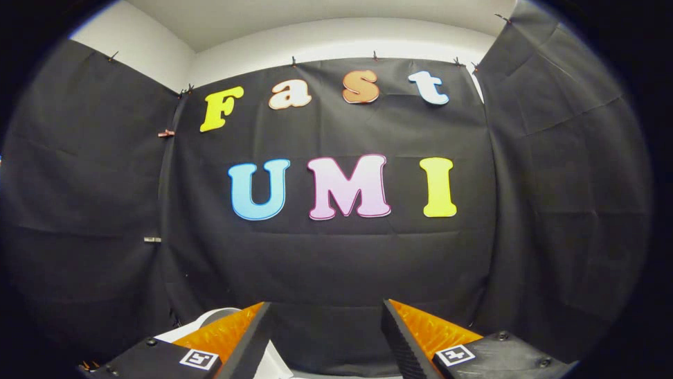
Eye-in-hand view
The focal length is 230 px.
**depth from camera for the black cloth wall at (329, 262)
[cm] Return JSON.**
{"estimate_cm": 80.9}

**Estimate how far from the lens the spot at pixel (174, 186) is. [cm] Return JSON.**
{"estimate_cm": 95.3}

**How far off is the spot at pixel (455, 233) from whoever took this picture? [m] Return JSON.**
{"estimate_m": 0.809}

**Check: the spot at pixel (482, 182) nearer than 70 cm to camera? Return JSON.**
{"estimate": false}

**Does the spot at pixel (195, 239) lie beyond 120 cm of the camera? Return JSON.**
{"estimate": false}

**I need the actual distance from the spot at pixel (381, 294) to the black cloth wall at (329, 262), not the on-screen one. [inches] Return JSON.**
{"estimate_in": 9.8}

